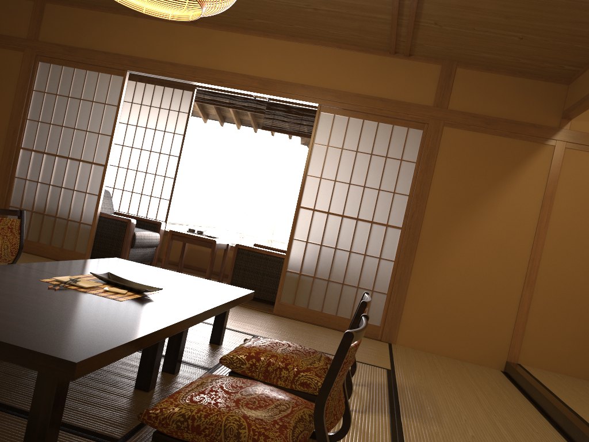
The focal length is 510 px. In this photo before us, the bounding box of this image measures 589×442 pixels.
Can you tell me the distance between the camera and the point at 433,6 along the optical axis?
3.49m

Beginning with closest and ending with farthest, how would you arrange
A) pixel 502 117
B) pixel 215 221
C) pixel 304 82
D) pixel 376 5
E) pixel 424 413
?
pixel 424 413 → pixel 376 5 → pixel 502 117 → pixel 304 82 → pixel 215 221

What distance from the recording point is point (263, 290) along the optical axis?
16.4 ft

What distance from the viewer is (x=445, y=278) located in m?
4.38

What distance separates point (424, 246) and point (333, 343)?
1.21m

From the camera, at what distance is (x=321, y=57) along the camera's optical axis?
460cm

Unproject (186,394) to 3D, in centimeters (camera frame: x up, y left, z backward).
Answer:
(-60, 40, -186)

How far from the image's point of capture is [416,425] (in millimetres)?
2506

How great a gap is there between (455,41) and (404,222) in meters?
1.51

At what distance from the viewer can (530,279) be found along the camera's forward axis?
168 inches

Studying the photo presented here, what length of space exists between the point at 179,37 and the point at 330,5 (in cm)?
168

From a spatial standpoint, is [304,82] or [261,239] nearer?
[304,82]

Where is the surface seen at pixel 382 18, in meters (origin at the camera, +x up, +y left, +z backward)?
(1.61, -0.66, -3.86)

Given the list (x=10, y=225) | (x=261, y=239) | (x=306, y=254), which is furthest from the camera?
(x=261, y=239)

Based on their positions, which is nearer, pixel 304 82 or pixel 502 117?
pixel 502 117

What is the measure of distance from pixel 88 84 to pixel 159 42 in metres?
4.29

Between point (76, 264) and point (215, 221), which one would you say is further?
point (215, 221)

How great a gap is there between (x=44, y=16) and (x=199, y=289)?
378cm

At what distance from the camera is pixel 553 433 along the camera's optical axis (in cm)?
287

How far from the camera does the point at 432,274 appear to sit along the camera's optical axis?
4.40 metres

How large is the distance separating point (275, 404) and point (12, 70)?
477 cm

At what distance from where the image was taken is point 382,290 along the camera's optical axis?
720 cm

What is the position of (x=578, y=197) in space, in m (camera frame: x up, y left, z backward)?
(0.28, -2.36, -4.22)
